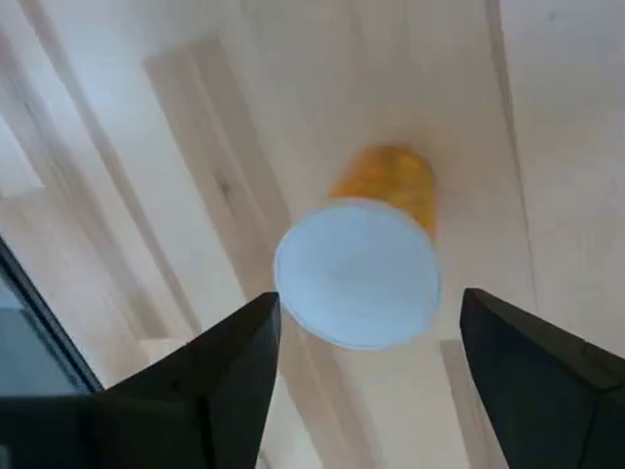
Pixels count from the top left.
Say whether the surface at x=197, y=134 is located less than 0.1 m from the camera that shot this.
Nope
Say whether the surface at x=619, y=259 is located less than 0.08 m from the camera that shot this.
Nope
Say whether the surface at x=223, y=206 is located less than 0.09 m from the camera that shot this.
Nope
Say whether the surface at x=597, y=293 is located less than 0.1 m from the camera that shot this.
Nope
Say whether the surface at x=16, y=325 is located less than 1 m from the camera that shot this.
Nope
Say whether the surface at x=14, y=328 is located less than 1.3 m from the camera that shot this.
Nope
